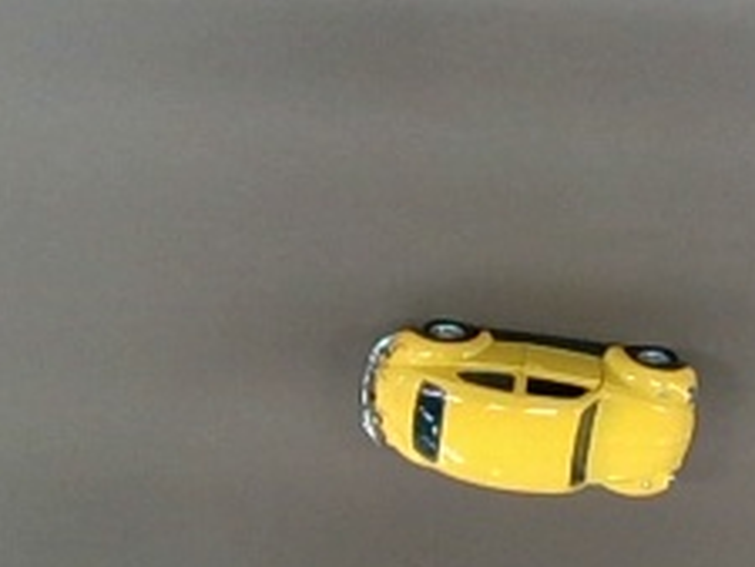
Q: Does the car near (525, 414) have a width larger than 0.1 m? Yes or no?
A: No
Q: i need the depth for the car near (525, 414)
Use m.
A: Around 0.41 m
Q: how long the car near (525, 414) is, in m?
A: Around 0.11 m
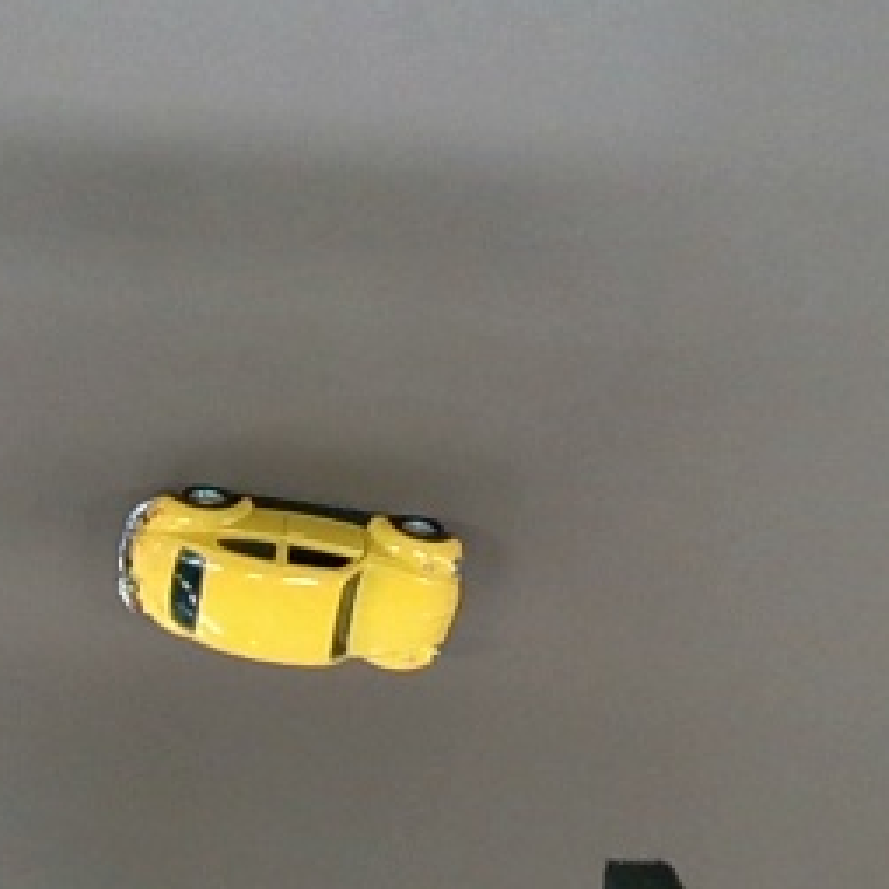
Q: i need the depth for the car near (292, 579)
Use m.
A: Around 0.41 m
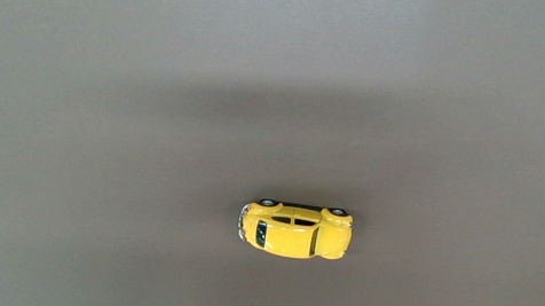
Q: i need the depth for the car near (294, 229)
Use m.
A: Around 0.41 m
